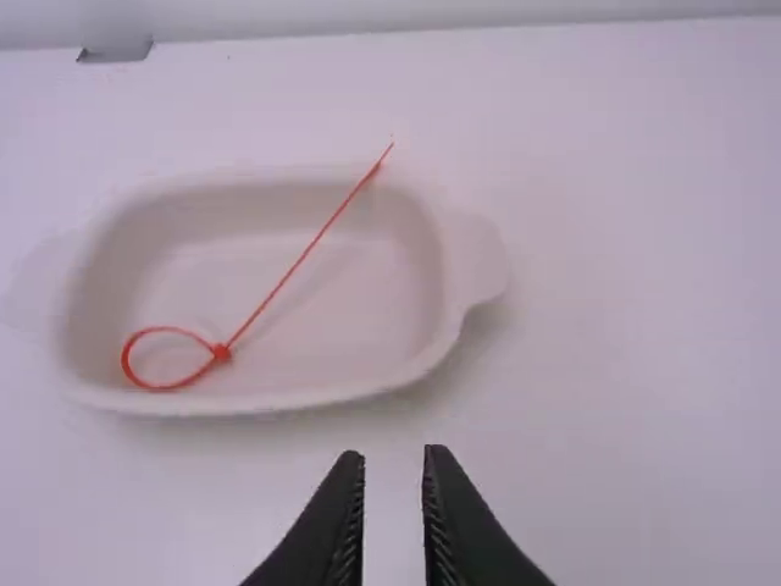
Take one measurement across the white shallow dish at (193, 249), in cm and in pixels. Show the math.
True size ≈ 21.0 cm
Edges: (66, 300), (505, 279)
Size in the image = √((505 − 66)² + (300 − 279)²) = 440 px
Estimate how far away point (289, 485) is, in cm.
21.3
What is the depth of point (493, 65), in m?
0.415
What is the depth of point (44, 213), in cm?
32.0
